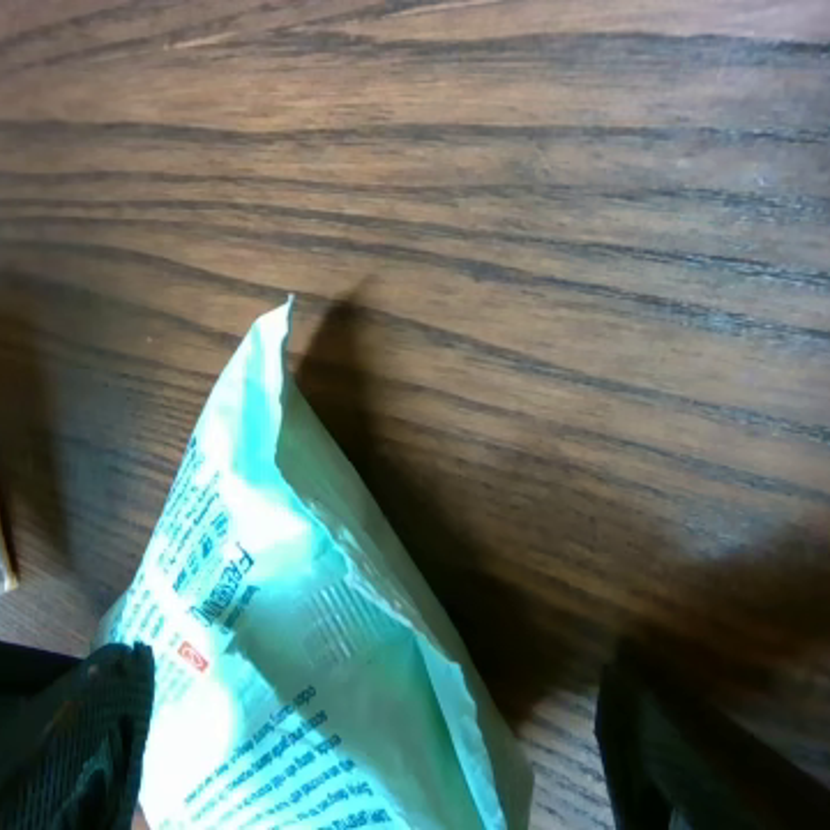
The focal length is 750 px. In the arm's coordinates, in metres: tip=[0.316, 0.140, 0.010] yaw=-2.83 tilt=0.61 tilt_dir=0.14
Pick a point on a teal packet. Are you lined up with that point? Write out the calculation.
Teal packet: at (326, 722)
Where the gripper would land if it went straight down: (376, 686)
Offset right in the image ≈ -0.005 m
Offset up in the image ≈ -0.005 m
Image right, in the arm's axes = (cos(yaw), sin(yaw)) = (cos(-2.83), sin(-2.83)) = (-0.952, -0.307)
Image up, in the arm's axes = (-sin(yaw), cos(yaw)) = (0.307, -0.952)
Move = offset right × image right + offset up × image up = -0.005 × (-0.952, -0.307) + (-0.005) × (0.307, -0.952) = (0.003, 0.006) m
New position = tip + move = (0.316, 0.140) + (0.003, 0.006) = (0.319, 0.146) m
Distance to move = √(0.003² + 0.006²) = 0.007 m
Lined up (within 0.02 m)? 0.007 < 0.02, so yes
